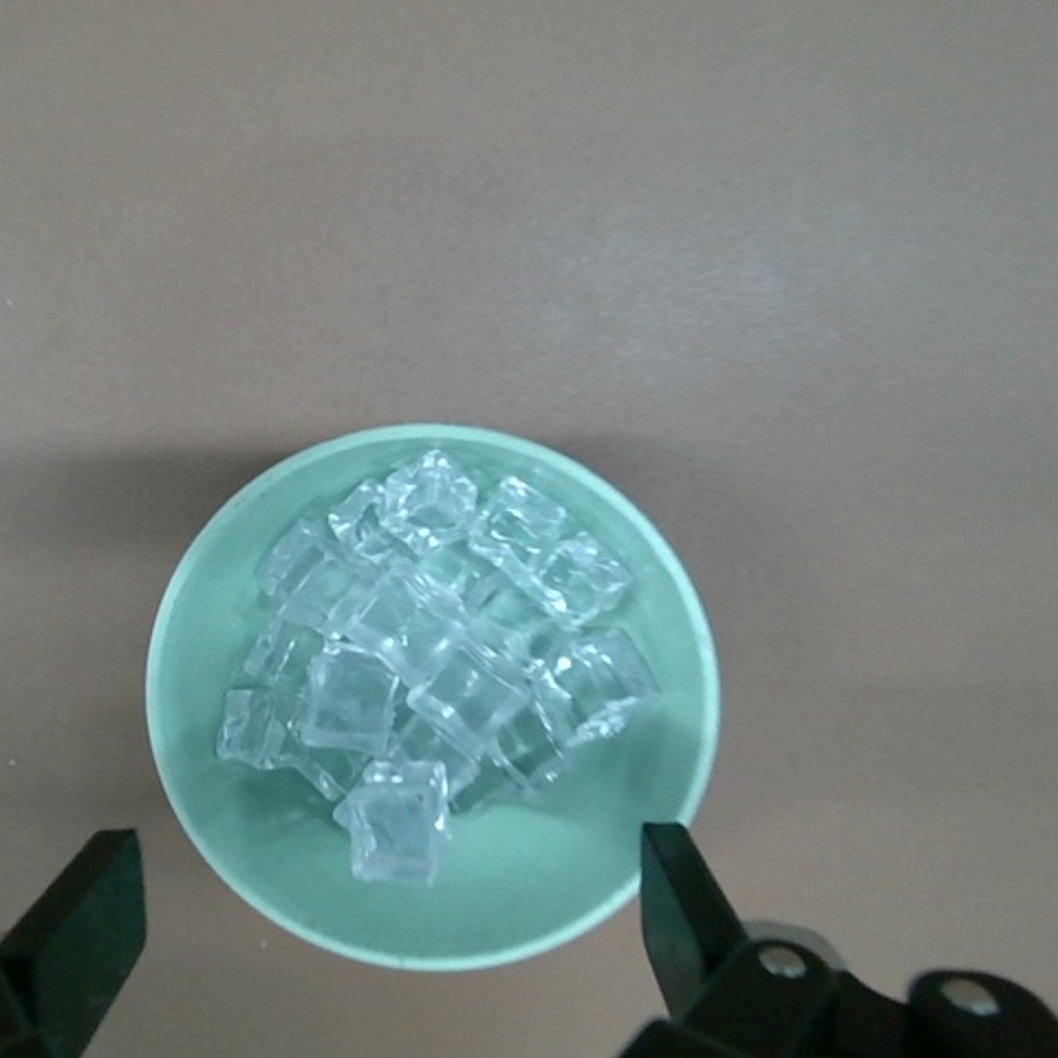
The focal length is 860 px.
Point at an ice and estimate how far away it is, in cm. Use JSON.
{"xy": [391, 814], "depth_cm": 22.1}
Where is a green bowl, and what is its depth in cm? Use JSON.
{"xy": [543, 869], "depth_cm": 21.3}
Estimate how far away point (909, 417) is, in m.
0.232
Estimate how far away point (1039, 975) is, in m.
0.255
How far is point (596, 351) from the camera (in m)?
0.233
